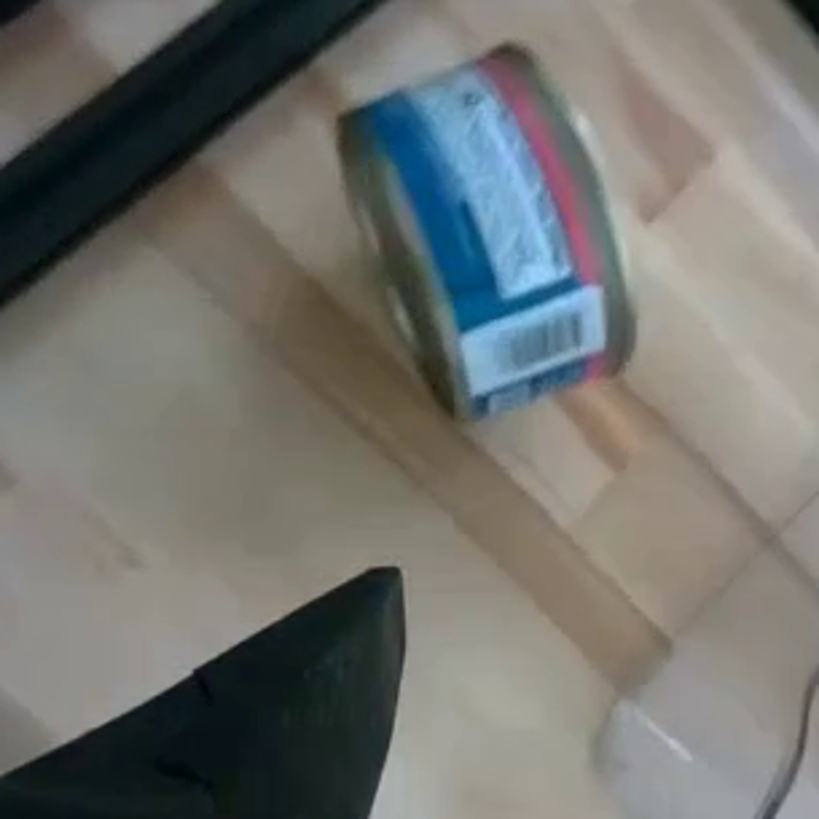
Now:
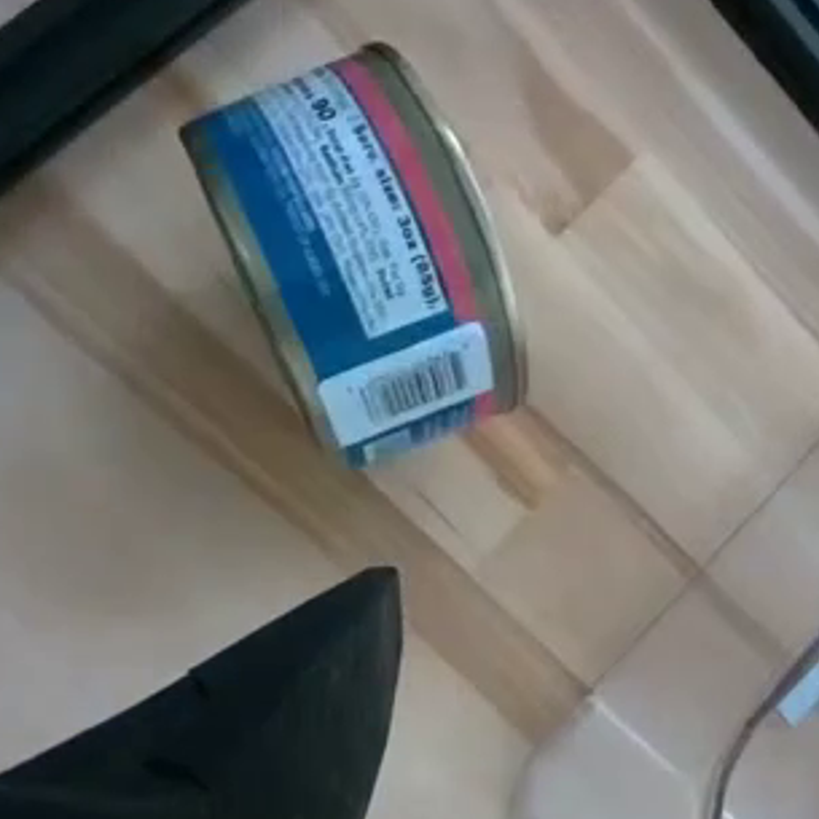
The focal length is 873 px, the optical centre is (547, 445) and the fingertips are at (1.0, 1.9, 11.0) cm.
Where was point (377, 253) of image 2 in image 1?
[516, 223]
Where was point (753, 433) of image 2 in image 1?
out of view
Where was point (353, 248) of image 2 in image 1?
[495, 218]
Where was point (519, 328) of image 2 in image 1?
[631, 296]
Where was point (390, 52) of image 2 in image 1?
[526, 51]
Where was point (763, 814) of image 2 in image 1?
out of view
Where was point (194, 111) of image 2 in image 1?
[338, 104]
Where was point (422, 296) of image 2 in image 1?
[552, 262]
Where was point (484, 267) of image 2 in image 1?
[604, 239]
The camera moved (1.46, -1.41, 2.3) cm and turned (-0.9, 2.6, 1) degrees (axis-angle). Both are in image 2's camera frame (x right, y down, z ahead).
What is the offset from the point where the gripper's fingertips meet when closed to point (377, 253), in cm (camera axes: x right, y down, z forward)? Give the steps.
In image 1: (516, 223)
Lens distortion: small
Corrected for the turn = (516, 223) rotated by (0.9, -2.6, -1) degrees = (472, 209)
Parallax in x = 472 - 377 = 95 px
Pixels from centre = 472 - 547 = -75 px
Depth = (focal length * move right - pixels from centre * move ahead) / parallax = (873 * 1.46 - (-75) * 2.3) / 95 = (1274.58 - (-172.5)) / 95 = 1447.08 / 95 = 15.2 cm
Right of the camera = (x - centre x) * depth / focal length = (377 - 547) * 15.2 / 873 = -3.0 cm
Down from the camera = (y - centre y) * depth / focal length = (253 - 445) * 15.2 / 873 = -3.3 cm
From the fingertips = (right, down, depth) - fingertips = (-3.0, -3.3, 15.2) - (1.0, 1.9, 11.0) = (-4.0, -5.2, 4.2) cm
Is that point where the fingertips would close? no
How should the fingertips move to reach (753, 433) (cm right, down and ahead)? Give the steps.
In image 1: out of view, so can't triangulate
Estimated depth ≈ 26.7 cm
Right of the camera = (x - centre x) * depth / focal length = (753 - 547) * 26.7 / 873 = 6.3 cm
Down from the camera = (y - centre y) * depth / focal length = (433 - 445) * 26.7 / 873 = -0.4 cm
From the fingertips = (right, down, depth) - fingertips = (6.3, -0.4, 26.7) - (1.0, 1.9, 11.0) = (5.3, -2.3, 15.7) cm
Is that point where the fingertips would close? no
